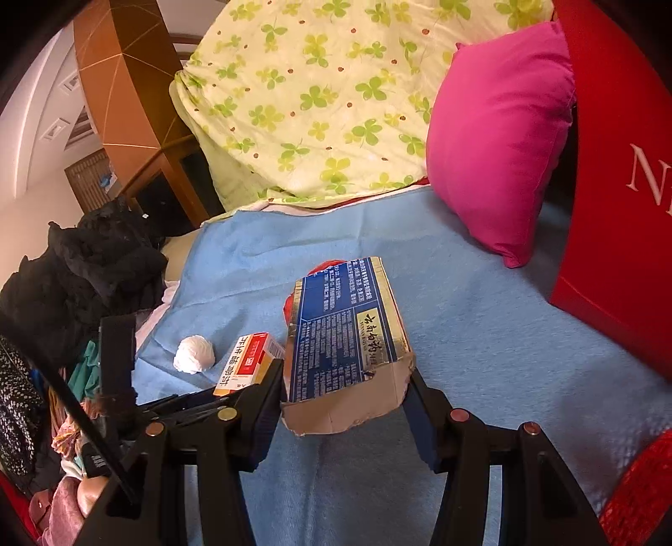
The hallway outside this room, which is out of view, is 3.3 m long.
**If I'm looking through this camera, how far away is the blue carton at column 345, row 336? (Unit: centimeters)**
11.4

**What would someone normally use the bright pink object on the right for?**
It is a cushion, normally used for resting or leaning on comfortably.

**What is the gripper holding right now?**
A blue and white cardboard box

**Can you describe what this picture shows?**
A black two-fingered gripper is over a blue cloth surface with small boxes and a crumpled white item, with a bright pink cushion, a clover-patterned cover, a large red bag or box and a pile of dark clothes around it.

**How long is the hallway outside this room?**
The hallway is 3.3 m long.

